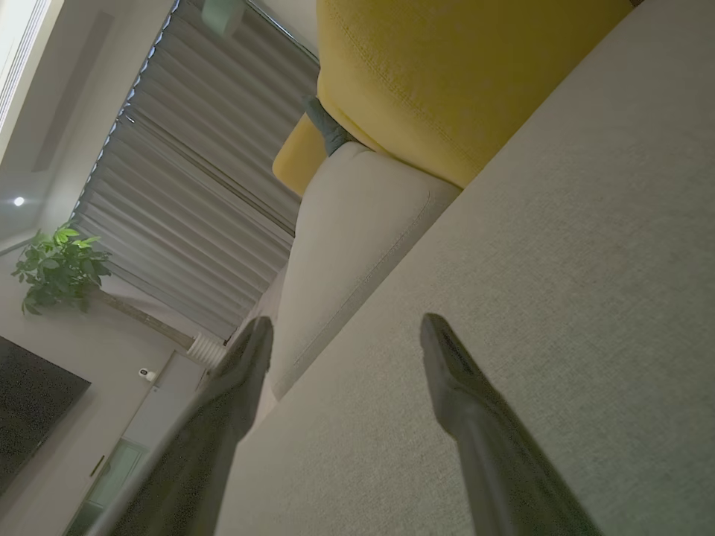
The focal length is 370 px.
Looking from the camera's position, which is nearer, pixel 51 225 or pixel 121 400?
pixel 121 400

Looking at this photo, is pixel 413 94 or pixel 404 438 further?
pixel 413 94

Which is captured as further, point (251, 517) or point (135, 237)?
point (135, 237)

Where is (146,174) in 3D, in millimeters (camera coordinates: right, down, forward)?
(-2124, -941, 3652)

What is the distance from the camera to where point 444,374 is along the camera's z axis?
3.33 inches

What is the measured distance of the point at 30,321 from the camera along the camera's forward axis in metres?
2.822

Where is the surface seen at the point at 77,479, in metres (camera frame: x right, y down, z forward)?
(-1.831, 1.379, 2.155)

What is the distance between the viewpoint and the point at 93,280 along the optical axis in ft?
10.236

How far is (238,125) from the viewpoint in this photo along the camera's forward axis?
359.6cm

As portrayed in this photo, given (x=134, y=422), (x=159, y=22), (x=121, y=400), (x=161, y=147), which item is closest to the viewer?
(x=134, y=422)

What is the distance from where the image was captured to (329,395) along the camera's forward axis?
0.385 metres

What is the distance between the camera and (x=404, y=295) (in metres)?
0.387

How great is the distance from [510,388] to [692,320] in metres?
0.091

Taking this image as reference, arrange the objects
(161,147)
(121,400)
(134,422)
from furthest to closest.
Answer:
(161,147) → (121,400) → (134,422)

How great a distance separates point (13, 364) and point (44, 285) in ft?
2.746

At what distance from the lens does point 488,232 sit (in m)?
0.329

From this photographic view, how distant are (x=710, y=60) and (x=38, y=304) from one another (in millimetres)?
4042

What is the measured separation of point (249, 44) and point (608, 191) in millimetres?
3849

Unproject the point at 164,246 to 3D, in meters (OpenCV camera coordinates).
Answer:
(-2.098, -0.232, 3.920)

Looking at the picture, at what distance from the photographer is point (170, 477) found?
0.057 m

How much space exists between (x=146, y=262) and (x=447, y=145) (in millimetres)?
4191

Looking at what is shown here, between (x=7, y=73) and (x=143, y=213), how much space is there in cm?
154.3

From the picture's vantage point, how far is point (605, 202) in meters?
0.242
